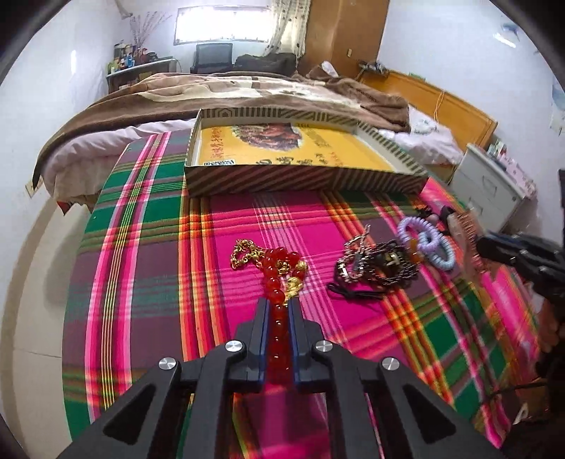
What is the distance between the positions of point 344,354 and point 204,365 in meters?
0.051

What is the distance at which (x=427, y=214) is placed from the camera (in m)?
0.236

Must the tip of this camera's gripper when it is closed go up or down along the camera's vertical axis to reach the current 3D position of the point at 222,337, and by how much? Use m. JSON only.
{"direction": "down", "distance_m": 0.019}

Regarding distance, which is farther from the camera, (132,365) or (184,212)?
(184,212)

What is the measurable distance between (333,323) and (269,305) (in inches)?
2.03

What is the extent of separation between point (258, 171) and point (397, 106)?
1344 mm

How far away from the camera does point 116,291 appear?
123mm

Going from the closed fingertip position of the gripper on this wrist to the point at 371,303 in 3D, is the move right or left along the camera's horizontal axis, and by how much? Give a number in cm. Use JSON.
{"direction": "right", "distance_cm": 6.9}

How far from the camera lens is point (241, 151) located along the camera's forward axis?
0.872 feet

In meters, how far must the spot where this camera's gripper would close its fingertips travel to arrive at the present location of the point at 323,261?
0.057

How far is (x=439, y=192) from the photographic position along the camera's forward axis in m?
0.310

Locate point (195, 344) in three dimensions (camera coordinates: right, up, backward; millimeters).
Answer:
(-50, -58, -114)

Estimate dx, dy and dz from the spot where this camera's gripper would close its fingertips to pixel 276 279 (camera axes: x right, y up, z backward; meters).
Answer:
(-0.002, 0.013, -0.013)

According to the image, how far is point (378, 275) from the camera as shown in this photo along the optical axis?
0.165m

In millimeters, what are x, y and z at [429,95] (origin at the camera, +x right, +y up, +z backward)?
(1138, 1153, -1045)

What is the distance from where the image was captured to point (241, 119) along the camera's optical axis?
1.118 feet

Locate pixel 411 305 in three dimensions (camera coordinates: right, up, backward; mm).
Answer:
(108, -48, -151)

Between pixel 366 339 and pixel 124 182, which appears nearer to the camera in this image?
pixel 366 339

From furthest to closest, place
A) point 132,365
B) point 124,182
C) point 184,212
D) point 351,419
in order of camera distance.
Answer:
point 124,182 → point 184,212 → point 132,365 → point 351,419

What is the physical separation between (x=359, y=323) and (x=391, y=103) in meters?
1.450

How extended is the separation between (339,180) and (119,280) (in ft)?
0.755

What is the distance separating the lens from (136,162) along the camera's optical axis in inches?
9.29

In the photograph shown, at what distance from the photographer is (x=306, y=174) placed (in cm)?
20.7

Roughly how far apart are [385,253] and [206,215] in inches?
6.24

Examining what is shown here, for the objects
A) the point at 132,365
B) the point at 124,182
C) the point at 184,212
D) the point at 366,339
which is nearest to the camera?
the point at 132,365

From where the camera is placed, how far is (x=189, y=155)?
0.658 ft
